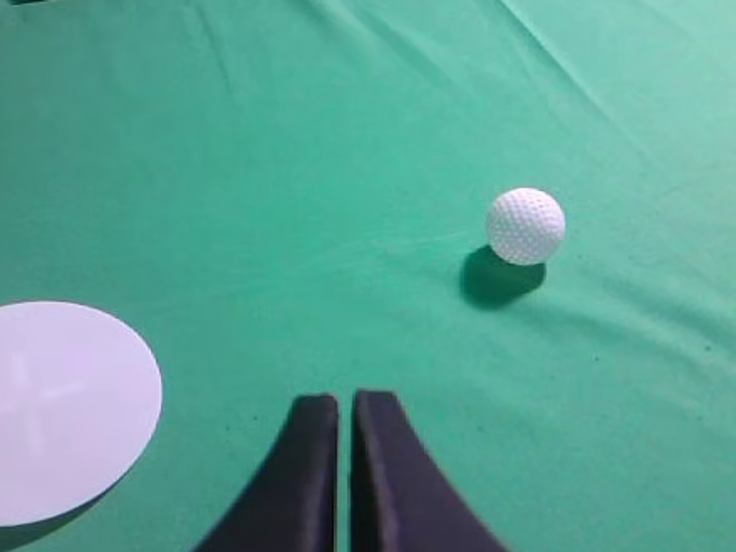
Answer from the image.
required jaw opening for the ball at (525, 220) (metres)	0.038
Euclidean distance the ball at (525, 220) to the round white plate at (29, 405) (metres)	0.249
